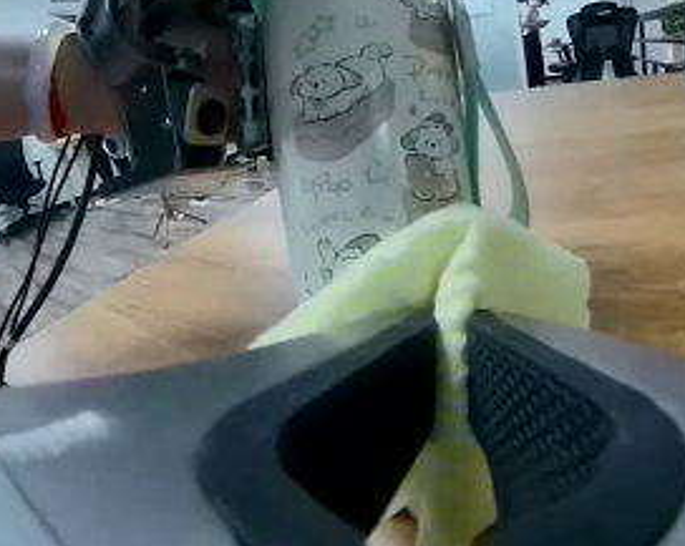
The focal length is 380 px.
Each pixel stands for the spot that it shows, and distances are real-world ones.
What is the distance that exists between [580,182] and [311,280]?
27.3 centimetres

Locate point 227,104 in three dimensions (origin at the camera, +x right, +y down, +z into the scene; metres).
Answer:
(-0.060, -0.078, 0.179)

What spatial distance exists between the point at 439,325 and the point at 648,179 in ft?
0.90

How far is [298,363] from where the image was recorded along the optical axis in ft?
0.29

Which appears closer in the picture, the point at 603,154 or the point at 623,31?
the point at 603,154

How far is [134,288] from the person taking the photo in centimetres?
34.1

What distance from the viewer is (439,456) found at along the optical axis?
121 millimetres

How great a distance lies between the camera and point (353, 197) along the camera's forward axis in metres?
0.12

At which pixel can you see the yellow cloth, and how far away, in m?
[449,295], 0.112 m

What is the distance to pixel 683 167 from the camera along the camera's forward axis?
243 millimetres

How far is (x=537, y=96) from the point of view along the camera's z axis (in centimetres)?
66.9

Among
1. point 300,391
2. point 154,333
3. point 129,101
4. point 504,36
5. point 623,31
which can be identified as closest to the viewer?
point 300,391

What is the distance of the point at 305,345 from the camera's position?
97 mm

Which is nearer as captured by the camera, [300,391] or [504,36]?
[300,391]

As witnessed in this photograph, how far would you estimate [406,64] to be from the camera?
10.7 centimetres

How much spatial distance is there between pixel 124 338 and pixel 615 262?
31.7 centimetres

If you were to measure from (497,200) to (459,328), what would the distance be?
0.773 ft

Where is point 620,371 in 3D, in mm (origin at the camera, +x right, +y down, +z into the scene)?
(54, 24, 68)
